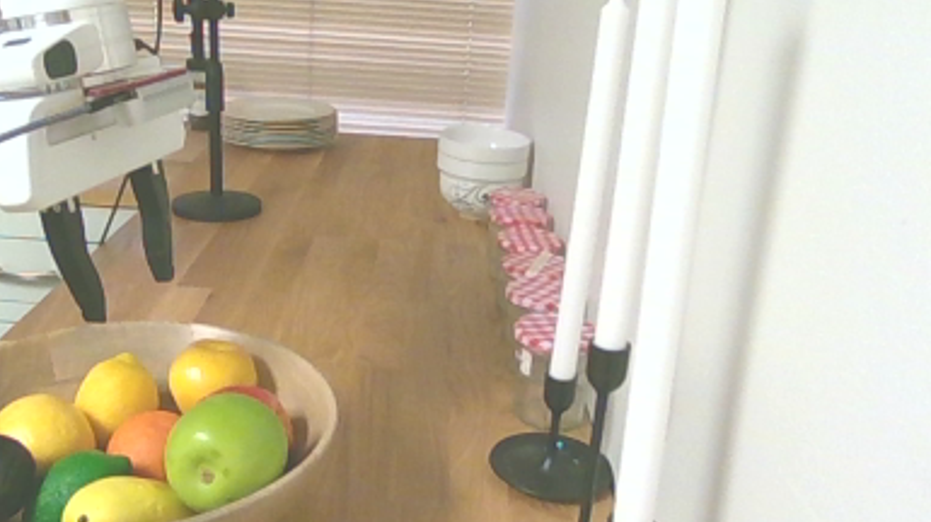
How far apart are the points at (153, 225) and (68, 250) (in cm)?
9.7
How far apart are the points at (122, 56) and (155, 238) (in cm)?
15.8
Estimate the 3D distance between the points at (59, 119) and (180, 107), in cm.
14.3
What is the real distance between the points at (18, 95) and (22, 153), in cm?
3.9
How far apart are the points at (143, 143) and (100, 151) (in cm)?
5.2
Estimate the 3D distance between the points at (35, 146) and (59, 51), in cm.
6.5
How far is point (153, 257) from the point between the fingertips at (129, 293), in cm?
4.3
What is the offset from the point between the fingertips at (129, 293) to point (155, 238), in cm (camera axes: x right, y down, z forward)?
1.6, -4.4, 2.4
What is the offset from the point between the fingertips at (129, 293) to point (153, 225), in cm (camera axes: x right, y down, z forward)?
1.4, -5.3, 2.2
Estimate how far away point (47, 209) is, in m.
0.661
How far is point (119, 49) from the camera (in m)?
0.670
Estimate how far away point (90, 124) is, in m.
0.681
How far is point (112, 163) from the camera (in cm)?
69.8
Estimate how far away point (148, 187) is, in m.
0.752
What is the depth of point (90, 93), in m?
0.671
